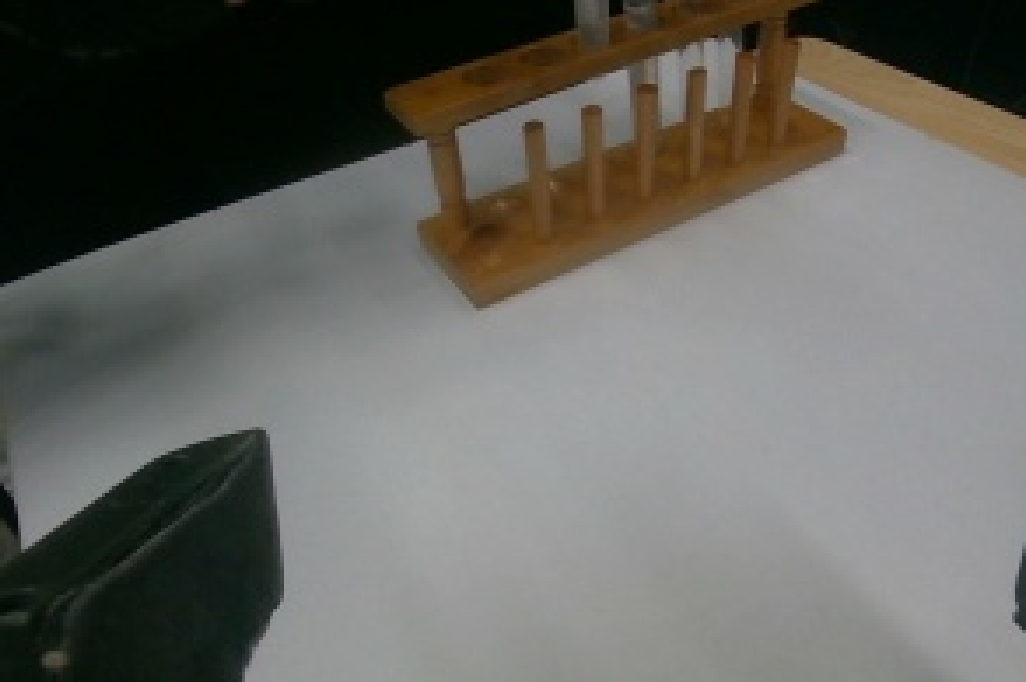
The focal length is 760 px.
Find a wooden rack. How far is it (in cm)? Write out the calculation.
Location: (505, 239)
Opposite edges: (598, 49), (658, 228)
Apparent span = √((658 - 598)² + (228 - 49)²) = 189 px
Actual span ≈ 8.9 cm
Distance = focal length × actual span / apparent span = 760 × 8.9 / 189 = 35.8 cm
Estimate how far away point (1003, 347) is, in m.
0.32
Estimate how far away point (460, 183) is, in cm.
36.8
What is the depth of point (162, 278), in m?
0.40
